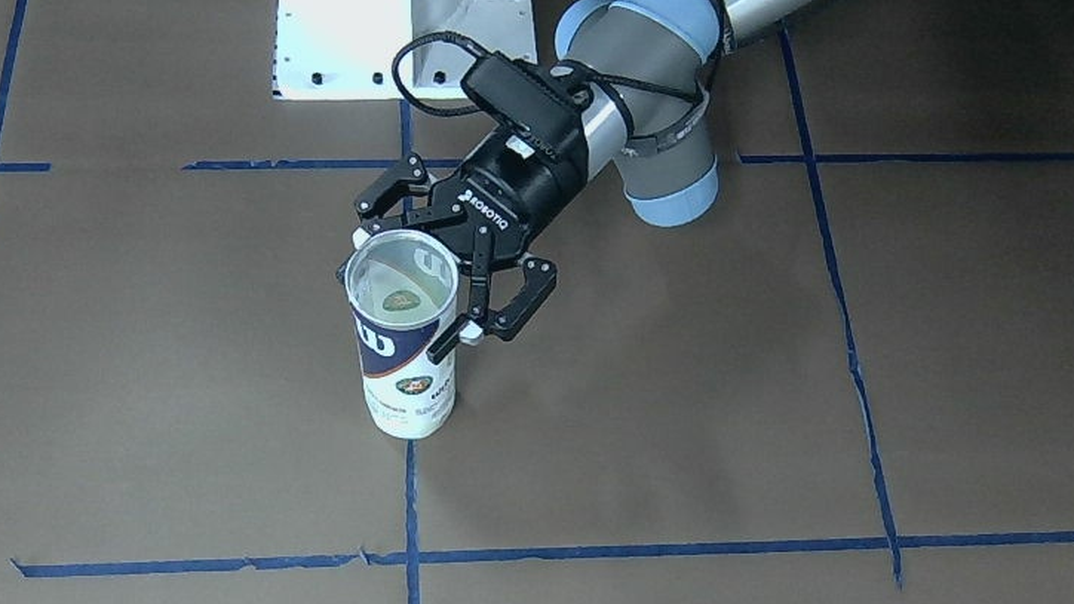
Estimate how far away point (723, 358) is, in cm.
92.3
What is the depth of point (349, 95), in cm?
101.8
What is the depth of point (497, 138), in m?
0.710
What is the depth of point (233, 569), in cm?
82.0
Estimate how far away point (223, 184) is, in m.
0.972
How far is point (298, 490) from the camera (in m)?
0.851
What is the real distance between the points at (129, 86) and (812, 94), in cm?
69.2
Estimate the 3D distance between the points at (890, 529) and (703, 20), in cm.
43.9
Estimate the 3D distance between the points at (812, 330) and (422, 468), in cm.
38.0
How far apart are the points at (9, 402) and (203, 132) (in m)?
0.326
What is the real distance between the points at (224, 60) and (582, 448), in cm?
54.3
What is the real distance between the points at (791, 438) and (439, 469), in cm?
30.6
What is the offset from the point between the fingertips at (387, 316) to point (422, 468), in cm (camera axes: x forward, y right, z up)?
15.3, 1.5, -11.0
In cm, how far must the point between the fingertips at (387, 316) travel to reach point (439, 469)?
19.2
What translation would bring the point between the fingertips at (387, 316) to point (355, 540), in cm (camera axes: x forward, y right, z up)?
12.4, -3.8, -16.9
